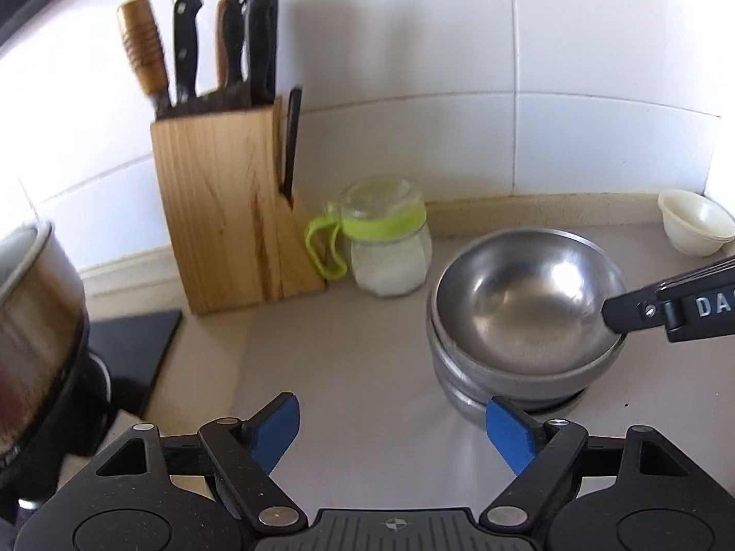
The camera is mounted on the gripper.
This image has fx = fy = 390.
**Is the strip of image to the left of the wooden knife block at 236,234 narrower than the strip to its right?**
yes

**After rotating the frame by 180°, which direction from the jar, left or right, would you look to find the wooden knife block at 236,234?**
right

